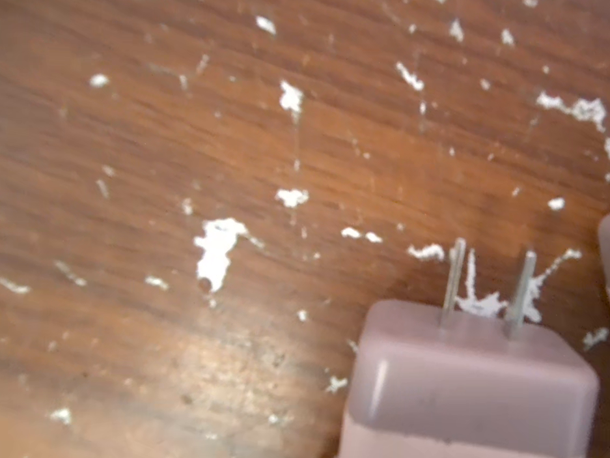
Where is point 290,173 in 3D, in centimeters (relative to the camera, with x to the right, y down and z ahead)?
(-0.2, -1.1, 10.1)

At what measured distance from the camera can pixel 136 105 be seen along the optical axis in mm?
108

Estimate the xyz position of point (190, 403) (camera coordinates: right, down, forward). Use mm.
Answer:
(-24, 37, 108)

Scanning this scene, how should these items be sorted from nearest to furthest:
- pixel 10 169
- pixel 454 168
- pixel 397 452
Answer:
pixel 397 452 < pixel 454 168 < pixel 10 169

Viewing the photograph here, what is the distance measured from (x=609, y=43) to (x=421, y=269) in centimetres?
6.2

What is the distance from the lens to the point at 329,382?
0.101 meters

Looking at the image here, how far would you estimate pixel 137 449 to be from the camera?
11.1 cm

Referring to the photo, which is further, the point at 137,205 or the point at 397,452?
the point at 137,205

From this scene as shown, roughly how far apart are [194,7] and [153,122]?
0.024 metres

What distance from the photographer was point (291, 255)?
0.334ft

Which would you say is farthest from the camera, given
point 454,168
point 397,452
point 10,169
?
point 10,169

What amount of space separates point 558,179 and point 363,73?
0.158 ft

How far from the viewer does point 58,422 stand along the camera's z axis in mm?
114

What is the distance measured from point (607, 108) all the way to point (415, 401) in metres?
0.072

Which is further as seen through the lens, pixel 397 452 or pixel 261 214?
pixel 261 214

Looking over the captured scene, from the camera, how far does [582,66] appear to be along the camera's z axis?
85 mm

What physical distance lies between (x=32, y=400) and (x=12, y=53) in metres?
0.070

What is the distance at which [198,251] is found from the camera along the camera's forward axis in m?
0.106

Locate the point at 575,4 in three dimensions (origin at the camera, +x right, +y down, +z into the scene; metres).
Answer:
(0.057, -0.045, 0.084)

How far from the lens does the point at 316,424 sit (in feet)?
0.334

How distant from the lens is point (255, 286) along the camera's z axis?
0.340ft

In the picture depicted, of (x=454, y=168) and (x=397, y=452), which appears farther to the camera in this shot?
(x=454, y=168)

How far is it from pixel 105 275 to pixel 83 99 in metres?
0.035
